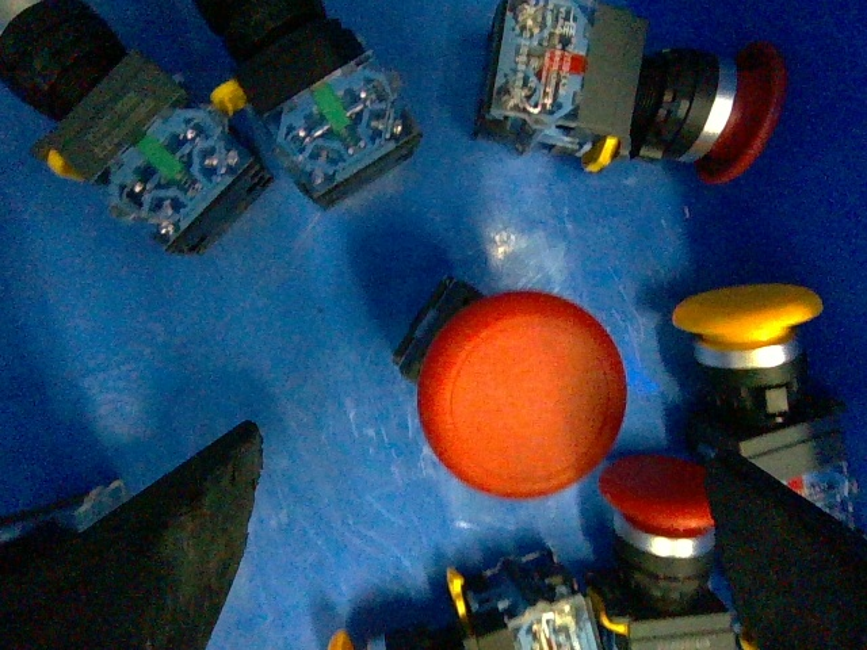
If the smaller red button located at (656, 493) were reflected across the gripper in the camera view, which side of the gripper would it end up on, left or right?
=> left
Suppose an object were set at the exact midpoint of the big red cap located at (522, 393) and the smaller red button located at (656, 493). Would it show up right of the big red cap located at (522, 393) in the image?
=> yes
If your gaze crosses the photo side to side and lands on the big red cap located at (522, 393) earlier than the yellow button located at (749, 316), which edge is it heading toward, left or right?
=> right
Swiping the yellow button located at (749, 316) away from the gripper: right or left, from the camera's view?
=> right
